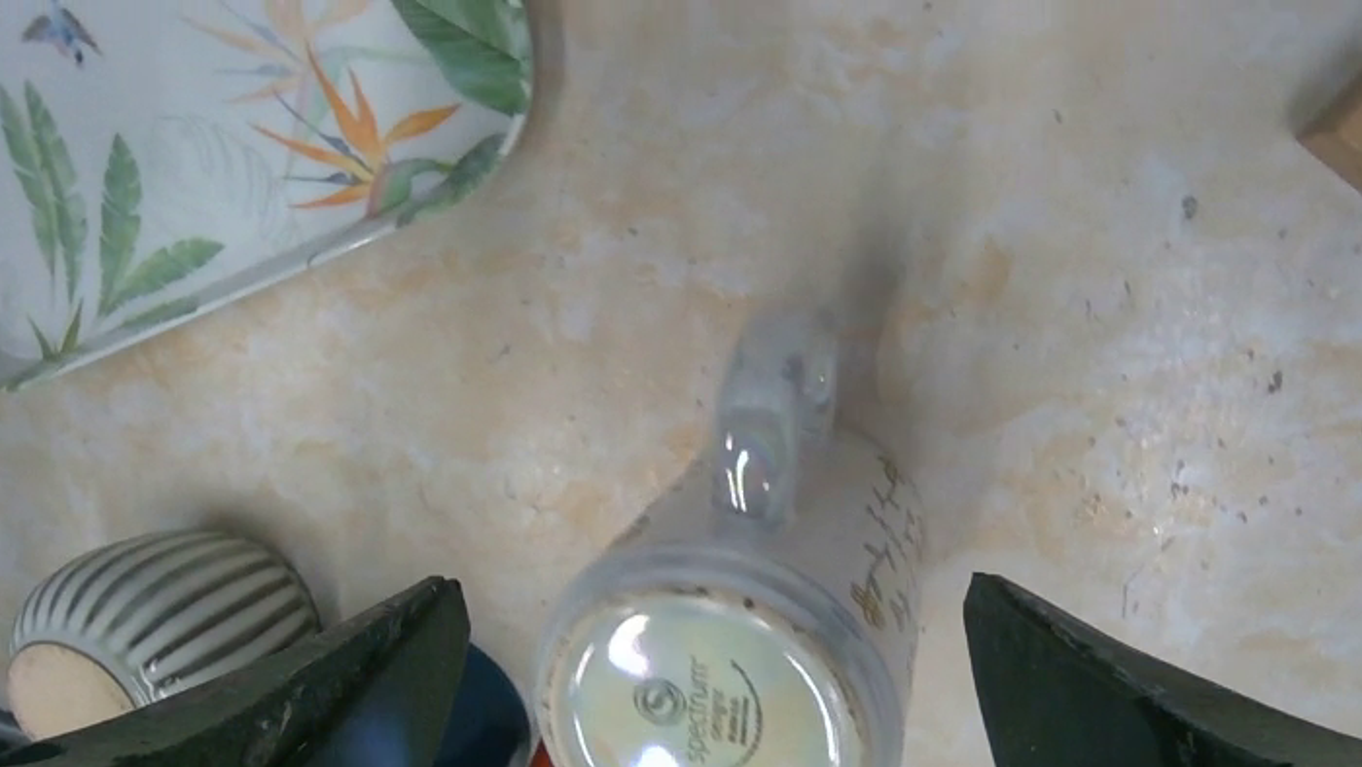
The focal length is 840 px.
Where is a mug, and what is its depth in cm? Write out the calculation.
Location: (732, 633)
Edge pixels: (637, 522), (906, 708)
Apparent span = √((906 - 637)² + (708 - 522)²) = 327 px
True span ≈ 7.3 cm
Depth = focal length × true span / apparent span = 840 × 7.3 / 327 = 18.8 cm
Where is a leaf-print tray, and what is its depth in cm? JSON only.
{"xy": [170, 146], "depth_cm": 30.3}
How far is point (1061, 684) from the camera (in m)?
0.106
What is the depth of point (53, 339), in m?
0.345
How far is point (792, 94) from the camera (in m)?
0.251
